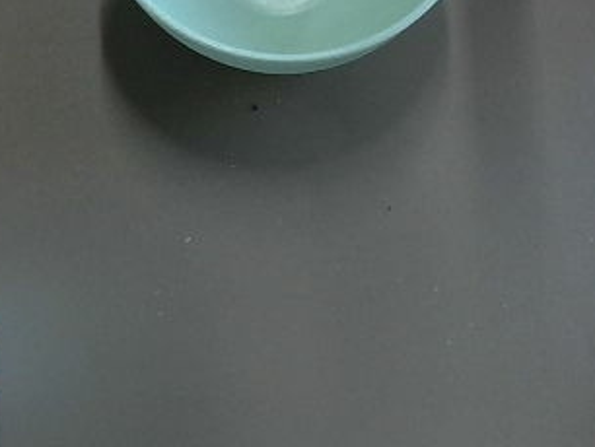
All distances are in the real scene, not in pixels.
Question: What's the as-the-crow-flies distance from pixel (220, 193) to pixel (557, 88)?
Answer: The real-world distance between pixel (220, 193) and pixel (557, 88) is approximately 14 cm.

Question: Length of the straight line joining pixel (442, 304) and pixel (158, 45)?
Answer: A straight line from pixel (442, 304) to pixel (158, 45) would be 15 cm long.

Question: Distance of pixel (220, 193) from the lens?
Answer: The camera sees pixel (220, 193) at a depth of 34 cm.

